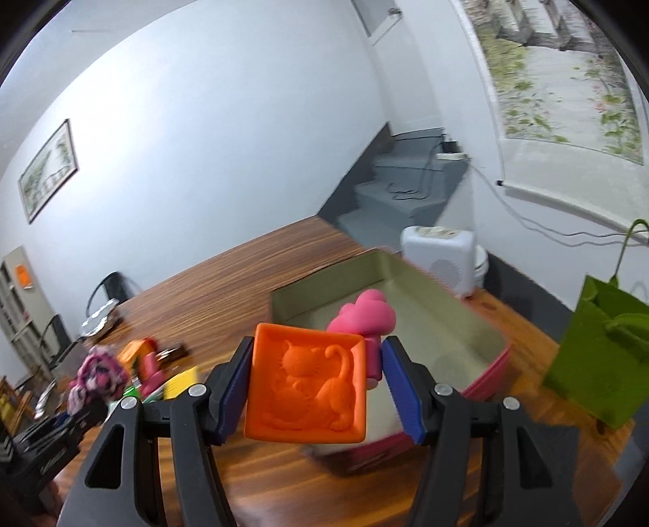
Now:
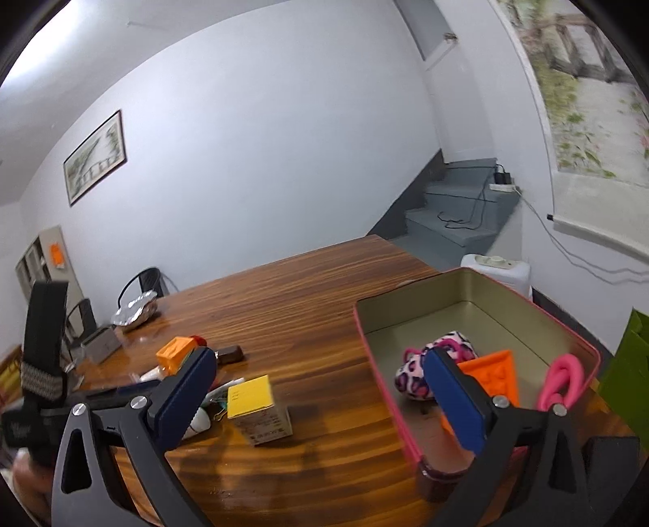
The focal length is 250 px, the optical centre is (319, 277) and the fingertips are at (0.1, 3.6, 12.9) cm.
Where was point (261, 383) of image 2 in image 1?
[188, 376]
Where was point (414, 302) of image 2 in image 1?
[330, 286]
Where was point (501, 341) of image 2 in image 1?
[418, 319]
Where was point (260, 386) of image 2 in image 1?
[187, 379]
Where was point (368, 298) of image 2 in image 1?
[281, 288]
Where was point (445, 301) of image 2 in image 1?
[364, 281]
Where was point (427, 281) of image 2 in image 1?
[339, 265]
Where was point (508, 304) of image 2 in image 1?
[421, 283]
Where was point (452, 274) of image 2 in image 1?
[365, 256]
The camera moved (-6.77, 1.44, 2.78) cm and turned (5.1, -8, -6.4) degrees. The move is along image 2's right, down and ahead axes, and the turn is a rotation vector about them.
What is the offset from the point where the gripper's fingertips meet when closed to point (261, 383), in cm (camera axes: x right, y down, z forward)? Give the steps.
Same point in image 1: (188, 376)
Lens distortion: too large to triangulate
Estimated depth: about 21.7 cm
Right of the camera: about -5.4 cm
Down from the camera: about 10.1 cm
Offset = (right, down, depth) - fingertips = (-5.4, 10.1, 21.7) - (0.1, 3.6, 12.9) = (-5.5, 6.5, 8.8) cm
Between the fingers? no
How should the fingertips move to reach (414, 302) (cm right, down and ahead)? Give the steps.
Same point in image 1: (330, 286)
Lens distortion: too large to triangulate
Estimated depth: about 32.3 cm
Right of the camera: about 13.1 cm
Down from the camera: about 3.5 cm
Offset = (right, down, depth) - fingertips = (13.1, 3.5, 32.3) - (0.1, 3.6, 12.9) = (13.0, -0.1, 19.4) cm
Between the fingers? no
